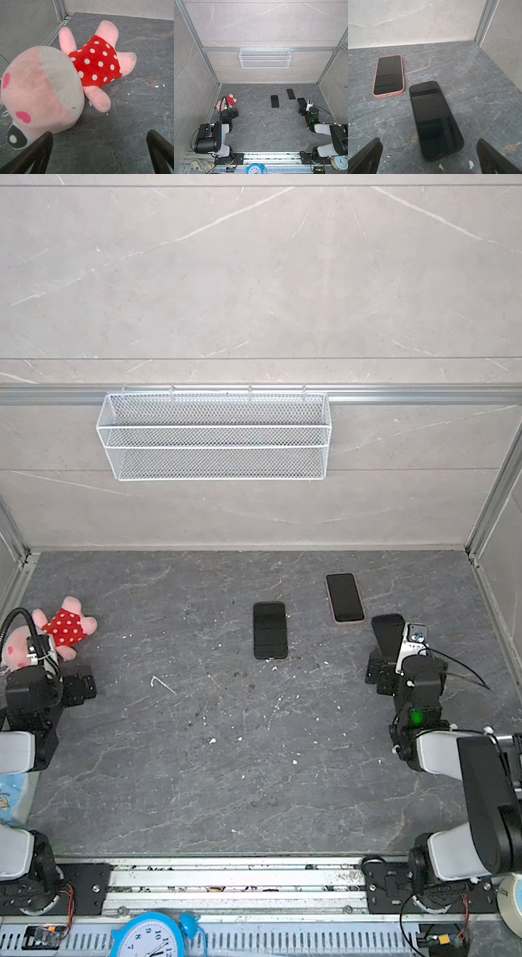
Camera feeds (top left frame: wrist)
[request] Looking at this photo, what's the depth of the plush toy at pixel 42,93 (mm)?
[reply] It's about 112 mm away.
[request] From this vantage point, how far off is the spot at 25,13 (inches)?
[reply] 11.5 in.
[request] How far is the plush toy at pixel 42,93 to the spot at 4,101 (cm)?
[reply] Around 3.9 cm, point to point.
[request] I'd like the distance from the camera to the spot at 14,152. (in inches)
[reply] The depth is 5.9 in.
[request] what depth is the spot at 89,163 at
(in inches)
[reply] 5.1 in.
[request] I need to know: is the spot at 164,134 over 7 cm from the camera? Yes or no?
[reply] Yes
